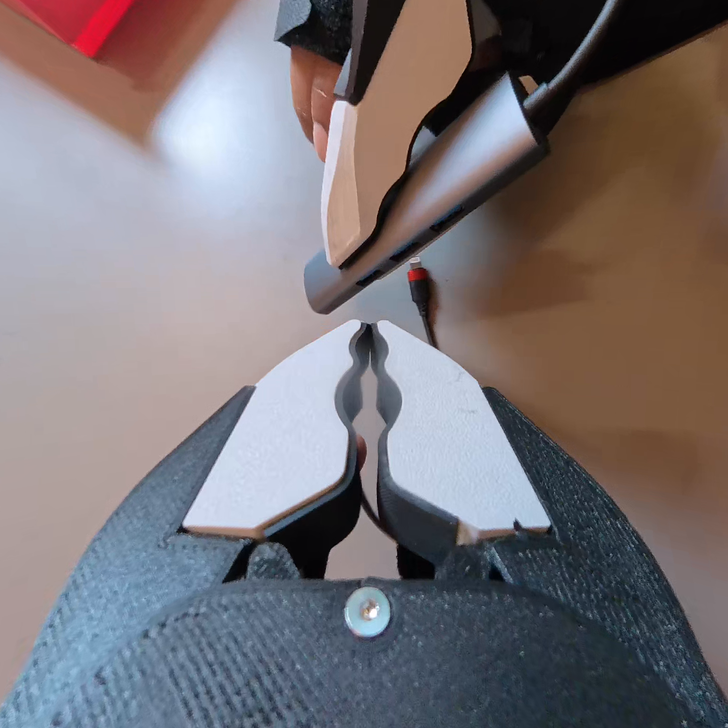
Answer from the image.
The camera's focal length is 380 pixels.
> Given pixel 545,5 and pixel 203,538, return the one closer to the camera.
pixel 203,538
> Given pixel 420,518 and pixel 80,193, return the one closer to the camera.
pixel 420,518
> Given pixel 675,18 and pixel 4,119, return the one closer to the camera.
pixel 675,18
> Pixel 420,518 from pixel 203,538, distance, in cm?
4 centimeters
